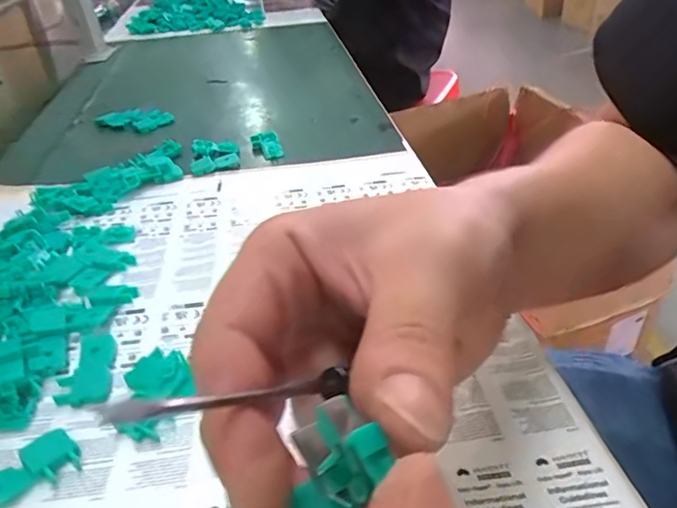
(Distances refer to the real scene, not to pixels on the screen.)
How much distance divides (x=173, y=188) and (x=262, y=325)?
33.8 centimetres

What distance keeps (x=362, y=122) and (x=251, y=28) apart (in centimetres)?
51.7

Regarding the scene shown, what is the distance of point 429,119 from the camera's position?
102.1 centimetres

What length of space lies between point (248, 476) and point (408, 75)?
3.715 feet

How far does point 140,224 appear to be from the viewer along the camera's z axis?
39.2 centimetres

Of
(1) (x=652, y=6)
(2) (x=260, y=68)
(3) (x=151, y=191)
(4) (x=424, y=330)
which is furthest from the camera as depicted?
(2) (x=260, y=68)

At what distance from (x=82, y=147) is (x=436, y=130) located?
698 mm

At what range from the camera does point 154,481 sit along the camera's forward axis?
0.224 metres

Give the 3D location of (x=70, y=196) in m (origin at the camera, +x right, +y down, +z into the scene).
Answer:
(-0.213, -0.046, 0.409)

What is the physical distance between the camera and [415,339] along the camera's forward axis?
0.112 m

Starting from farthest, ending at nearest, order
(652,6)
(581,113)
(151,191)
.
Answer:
(581,113)
(151,191)
(652,6)

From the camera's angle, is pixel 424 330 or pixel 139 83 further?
pixel 139 83

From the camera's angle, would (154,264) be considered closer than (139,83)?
Yes

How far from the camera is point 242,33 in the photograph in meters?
0.913

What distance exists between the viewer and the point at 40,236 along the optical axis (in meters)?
0.363

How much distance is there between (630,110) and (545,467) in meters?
0.230

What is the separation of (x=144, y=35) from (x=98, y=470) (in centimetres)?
85.2

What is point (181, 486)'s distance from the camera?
22.1 centimetres

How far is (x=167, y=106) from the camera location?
2.631 ft

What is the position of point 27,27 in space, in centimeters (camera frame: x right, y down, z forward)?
(-102.9, -74.9, 169.9)

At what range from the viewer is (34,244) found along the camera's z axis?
0.358 meters

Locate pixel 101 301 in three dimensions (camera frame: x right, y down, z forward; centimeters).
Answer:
(-14.2, 2.8, 30.8)

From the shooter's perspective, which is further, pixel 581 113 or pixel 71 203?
pixel 581 113
